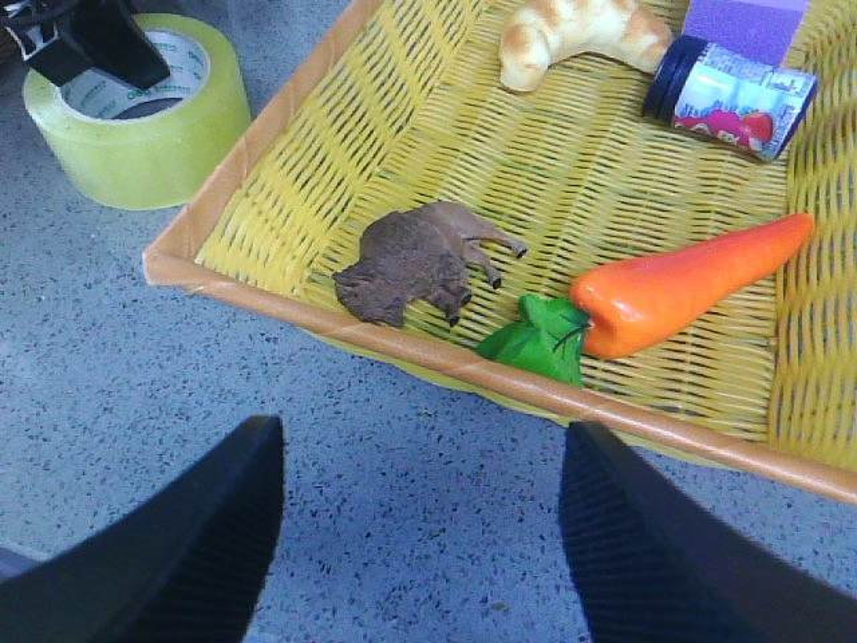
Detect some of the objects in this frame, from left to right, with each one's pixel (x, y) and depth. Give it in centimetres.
- clear tape roll: [122, 146]; 33.6 cm
- yellow wicker basket: [403, 103]; 38.2 cm
- brown toy animal: [425, 252]; 29.7 cm
- toy croissant: [541, 34]; 39.5 cm
- orange toy carrot: [634, 304]; 27.6 cm
- small jam jar: [710, 90]; 35.8 cm

